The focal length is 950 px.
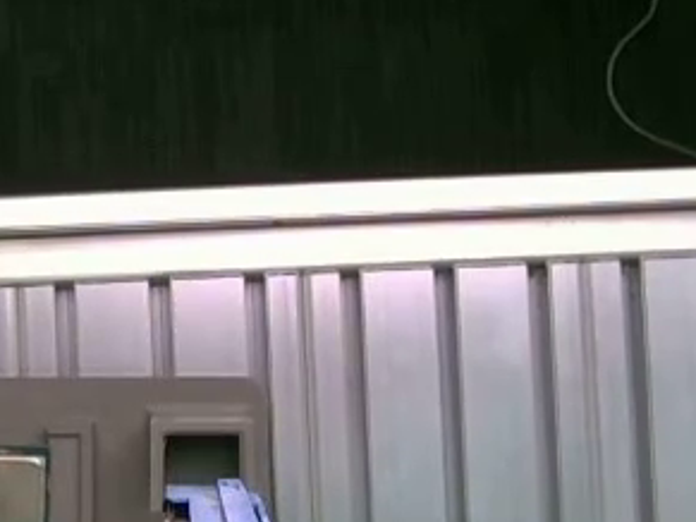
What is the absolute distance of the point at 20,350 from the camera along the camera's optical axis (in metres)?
0.374

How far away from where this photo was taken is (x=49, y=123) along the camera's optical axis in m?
1.179

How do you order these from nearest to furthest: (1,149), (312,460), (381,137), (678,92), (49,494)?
(49,494)
(312,460)
(1,149)
(381,137)
(678,92)

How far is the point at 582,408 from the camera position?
16.40 inches

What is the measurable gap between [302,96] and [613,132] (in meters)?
0.411

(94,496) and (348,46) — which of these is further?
(348,46)

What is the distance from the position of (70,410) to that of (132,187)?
85.8 cm

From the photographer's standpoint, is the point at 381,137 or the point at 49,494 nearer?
the point at 49,494

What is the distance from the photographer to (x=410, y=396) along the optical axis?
403mm

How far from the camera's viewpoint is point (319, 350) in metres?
0.398

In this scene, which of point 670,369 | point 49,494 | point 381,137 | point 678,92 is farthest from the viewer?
point 678,92

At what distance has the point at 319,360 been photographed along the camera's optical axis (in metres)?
0.397

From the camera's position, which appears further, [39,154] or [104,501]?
[39,154]

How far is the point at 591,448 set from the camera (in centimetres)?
41.6

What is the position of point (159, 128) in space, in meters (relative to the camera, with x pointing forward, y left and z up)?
(1.205, 0.243, 0.171)

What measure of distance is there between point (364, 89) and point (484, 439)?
0.902 meters

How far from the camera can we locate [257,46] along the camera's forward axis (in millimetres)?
1236

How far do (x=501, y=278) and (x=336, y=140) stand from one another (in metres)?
0.852

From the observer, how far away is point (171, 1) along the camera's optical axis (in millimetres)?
1220

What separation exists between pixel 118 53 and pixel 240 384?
3.001ft

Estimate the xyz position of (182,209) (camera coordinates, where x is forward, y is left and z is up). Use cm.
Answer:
(39.1, 6.9, 2.2)

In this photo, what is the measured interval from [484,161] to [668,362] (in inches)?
34.46

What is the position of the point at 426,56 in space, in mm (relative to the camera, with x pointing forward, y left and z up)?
(1278, -98, 265)
